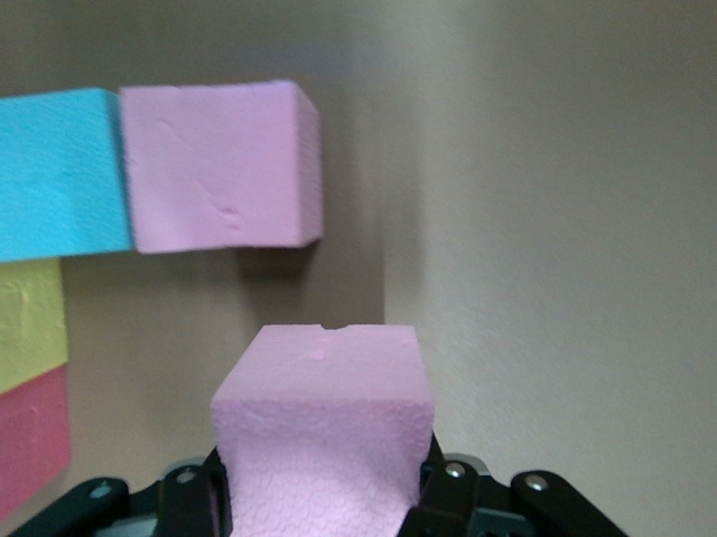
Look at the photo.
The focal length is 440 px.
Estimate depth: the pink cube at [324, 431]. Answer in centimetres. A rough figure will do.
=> 11
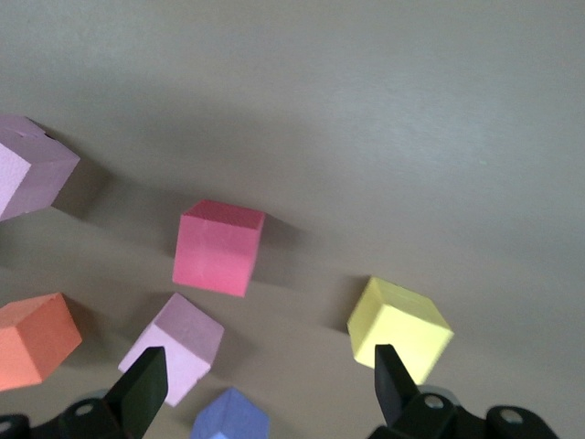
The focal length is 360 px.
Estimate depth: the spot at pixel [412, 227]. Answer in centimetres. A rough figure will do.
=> 33
